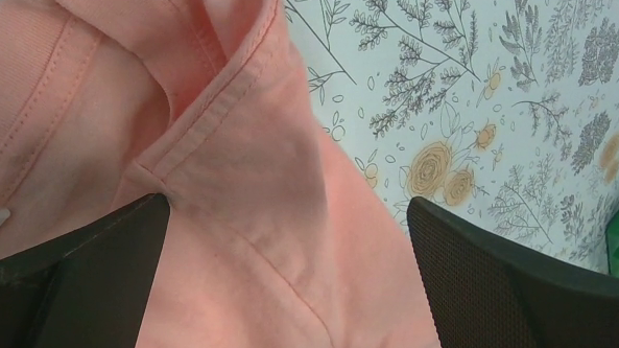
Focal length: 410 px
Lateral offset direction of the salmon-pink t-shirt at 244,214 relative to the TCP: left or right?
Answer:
Left
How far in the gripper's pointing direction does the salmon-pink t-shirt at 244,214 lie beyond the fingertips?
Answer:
About 0.4 inches
